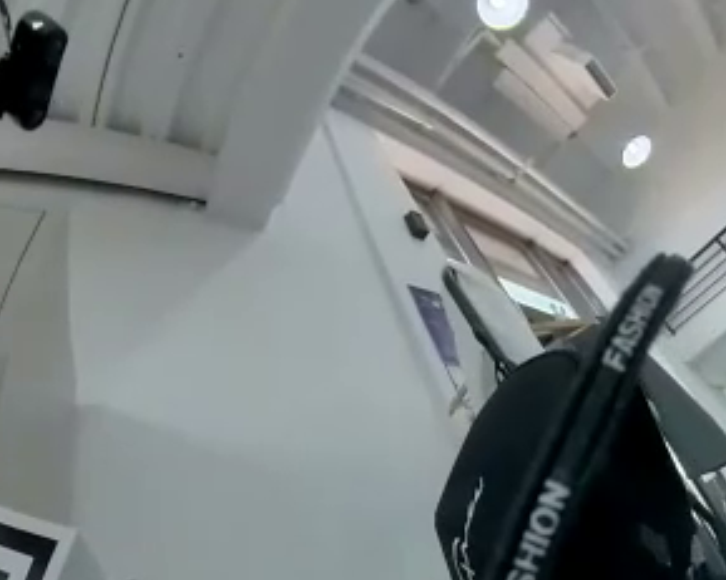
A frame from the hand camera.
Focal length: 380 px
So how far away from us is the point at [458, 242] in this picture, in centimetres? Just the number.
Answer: 344.5
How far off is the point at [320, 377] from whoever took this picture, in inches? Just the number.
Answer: 45.9
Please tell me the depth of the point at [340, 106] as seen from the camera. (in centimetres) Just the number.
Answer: 358.0
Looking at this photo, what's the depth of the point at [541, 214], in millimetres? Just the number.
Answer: 4898
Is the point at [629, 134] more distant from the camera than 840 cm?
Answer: no
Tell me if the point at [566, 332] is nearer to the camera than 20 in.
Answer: no
